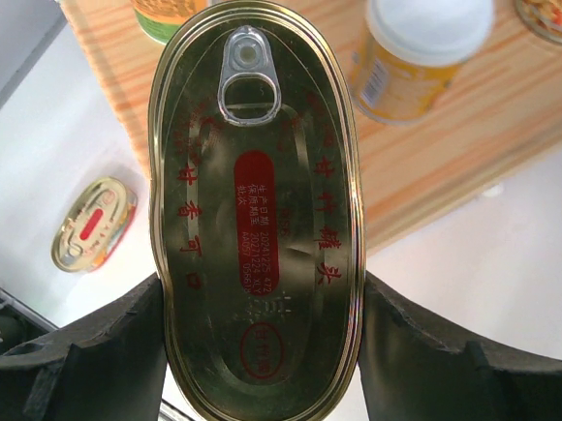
Which is at less depth: the tin @ (95, 225) or the orange label @ (394, 90)?
A) the tin
B) the orange label
Answer: B
Compute the real length of the tin @ (95, 225).
A) 26 cm
B) 48 cm
C) 14 cm
Answer: C
I'm curious how wide the tin @ (95, 225) is.
A) 5 cm
B) 8 cm
Answer: B
Give the 3D distance separating the orange label @ (394, 90) and the tin @ (95, 225).
A) 30 cm
B) 45 cm
Answer: B
